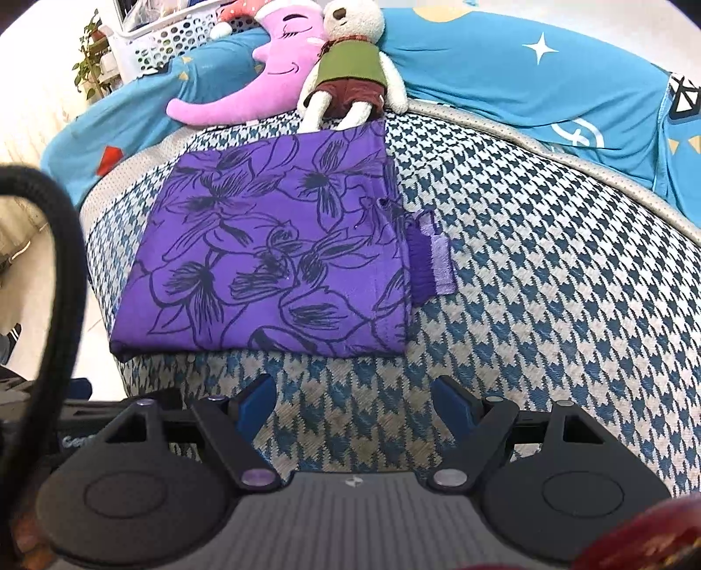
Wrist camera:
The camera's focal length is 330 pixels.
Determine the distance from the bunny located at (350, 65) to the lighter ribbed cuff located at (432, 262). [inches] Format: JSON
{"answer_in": 13.4}
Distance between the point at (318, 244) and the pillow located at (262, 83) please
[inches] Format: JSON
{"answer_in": 15.7}
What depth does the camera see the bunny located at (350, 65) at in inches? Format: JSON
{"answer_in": 14.6}
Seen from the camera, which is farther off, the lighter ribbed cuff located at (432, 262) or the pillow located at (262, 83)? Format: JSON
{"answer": "pillow"}
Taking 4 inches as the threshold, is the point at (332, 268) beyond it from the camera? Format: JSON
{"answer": true}
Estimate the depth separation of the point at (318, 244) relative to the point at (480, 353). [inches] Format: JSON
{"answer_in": 1.5}
